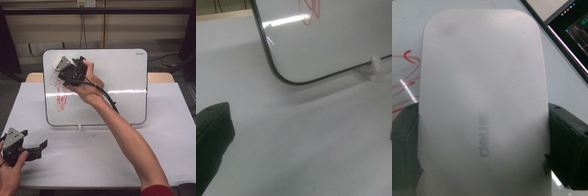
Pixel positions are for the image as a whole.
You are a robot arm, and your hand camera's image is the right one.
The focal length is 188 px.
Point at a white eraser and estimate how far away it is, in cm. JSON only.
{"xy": [484, 106], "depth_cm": 8.6}
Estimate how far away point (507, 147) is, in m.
0.083
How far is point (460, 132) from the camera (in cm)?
8.4
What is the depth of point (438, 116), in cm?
8.6
